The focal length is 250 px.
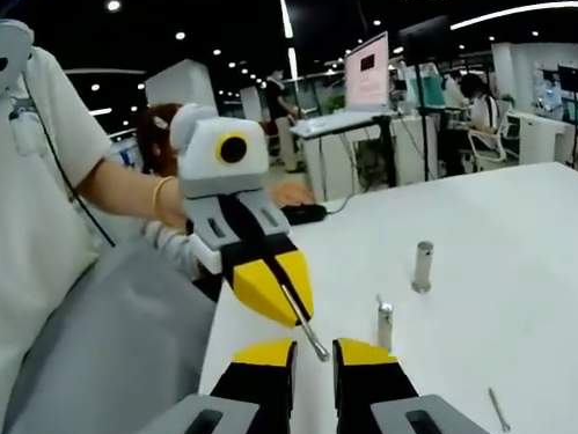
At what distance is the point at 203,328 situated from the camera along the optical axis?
0.301 metres

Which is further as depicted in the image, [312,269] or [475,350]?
[312,269]

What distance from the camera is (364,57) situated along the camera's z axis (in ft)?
2.084

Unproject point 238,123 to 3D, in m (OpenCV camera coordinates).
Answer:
(-0.041, -0.074, 0.181)

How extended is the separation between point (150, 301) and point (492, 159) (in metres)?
2.392

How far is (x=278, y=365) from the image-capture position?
0.082 meters

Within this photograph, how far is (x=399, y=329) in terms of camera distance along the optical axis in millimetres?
225

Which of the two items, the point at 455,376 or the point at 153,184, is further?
the point at 153,184

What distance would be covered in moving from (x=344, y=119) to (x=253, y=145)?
0.541 m

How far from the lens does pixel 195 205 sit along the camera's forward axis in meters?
0.187

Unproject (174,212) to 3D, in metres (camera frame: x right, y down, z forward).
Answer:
(-0.121, -0.006, 0.238)

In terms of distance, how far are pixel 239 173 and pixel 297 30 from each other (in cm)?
493.4

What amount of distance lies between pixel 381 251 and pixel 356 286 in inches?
3.38

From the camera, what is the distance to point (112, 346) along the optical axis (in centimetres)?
18.1

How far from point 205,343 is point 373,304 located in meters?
0.228

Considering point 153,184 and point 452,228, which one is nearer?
point 153,184

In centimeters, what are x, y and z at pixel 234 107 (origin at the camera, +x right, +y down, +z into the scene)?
(-125.7, -249.6, 507.9)

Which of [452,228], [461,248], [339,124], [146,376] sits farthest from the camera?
[339,124]

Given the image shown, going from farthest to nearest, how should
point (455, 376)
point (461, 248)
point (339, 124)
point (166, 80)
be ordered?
point (166, 80) > point (339, 124) > point (461, 248) > point (455, 376)

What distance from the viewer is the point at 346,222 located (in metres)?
0.464

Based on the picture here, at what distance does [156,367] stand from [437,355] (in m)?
0.304

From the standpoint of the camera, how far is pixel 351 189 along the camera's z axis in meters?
2.024

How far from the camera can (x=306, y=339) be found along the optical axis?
249 mm
